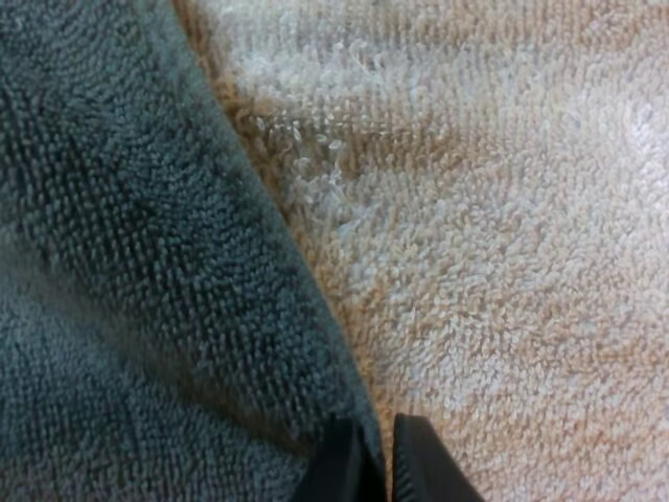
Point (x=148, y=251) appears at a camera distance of 5.4 in.
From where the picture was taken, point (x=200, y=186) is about 5.5 in away.
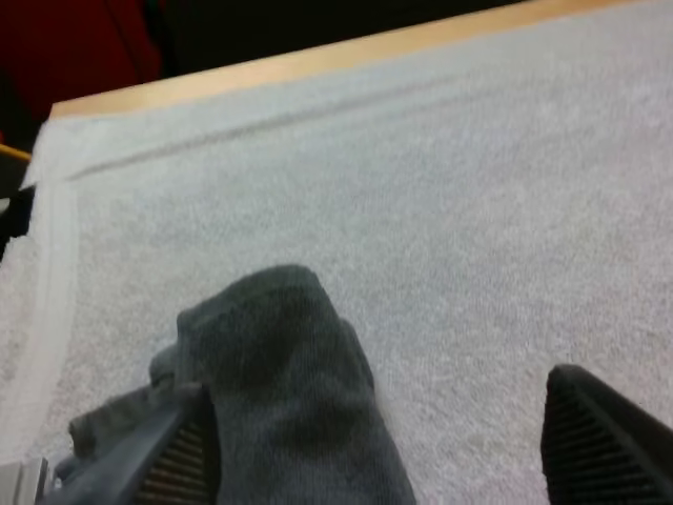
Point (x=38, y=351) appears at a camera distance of 17.1 in.
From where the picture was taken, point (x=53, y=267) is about 19.5 in away.
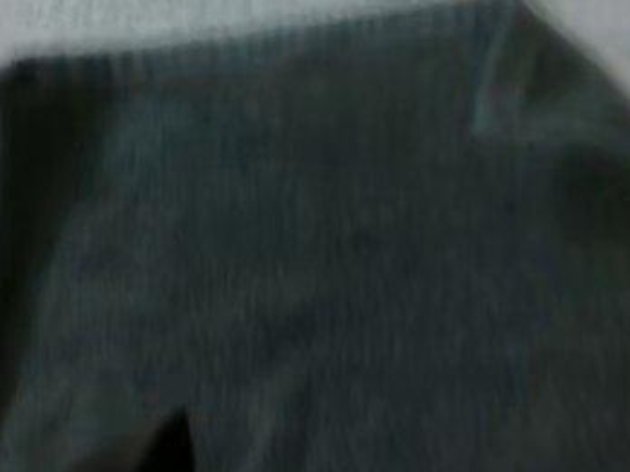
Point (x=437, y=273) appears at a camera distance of 15.5 in.
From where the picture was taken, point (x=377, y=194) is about 16.3 in away.
